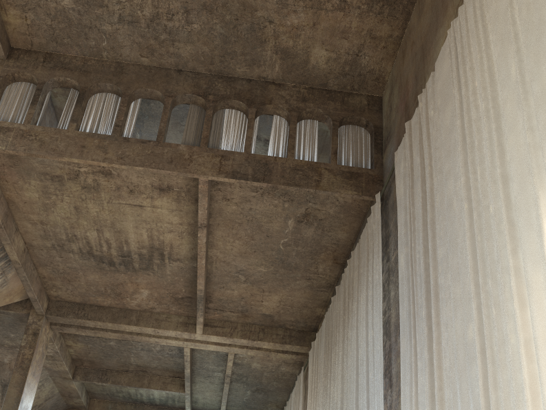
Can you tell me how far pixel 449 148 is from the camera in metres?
8.09

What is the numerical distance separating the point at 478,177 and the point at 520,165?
107cm

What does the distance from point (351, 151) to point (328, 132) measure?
4519mm

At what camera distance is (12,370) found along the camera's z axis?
2076cm

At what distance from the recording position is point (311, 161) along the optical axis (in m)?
12.4

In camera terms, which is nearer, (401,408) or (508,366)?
(508,366)

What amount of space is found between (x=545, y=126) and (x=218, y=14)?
8.27 meters

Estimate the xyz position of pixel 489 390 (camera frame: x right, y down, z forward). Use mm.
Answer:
(2017, 1713, 5524)

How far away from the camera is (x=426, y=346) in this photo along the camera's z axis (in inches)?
294

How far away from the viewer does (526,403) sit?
4811 millimetres

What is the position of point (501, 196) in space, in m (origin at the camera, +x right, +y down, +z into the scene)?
(2.22, -0.07, 6.08)

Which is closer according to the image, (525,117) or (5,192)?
(525,117)

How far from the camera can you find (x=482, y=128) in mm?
7146

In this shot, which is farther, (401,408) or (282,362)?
(282,362)

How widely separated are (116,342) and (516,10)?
1661cm

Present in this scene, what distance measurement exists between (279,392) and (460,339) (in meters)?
17.1

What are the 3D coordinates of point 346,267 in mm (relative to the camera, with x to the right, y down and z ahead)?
(1681, 1427, 13857)

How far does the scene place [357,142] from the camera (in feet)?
43.7

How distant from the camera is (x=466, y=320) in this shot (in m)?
6.46

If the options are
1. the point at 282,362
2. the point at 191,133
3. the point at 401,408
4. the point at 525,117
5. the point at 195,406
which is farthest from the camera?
the point at 195,406

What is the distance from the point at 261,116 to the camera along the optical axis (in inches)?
682

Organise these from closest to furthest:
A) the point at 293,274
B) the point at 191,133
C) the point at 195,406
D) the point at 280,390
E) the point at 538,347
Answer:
the point at 538,347, the point at 191,133, the point at 293,274, the point at 280,390, the point at 195,406

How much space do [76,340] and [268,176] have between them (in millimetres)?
11585
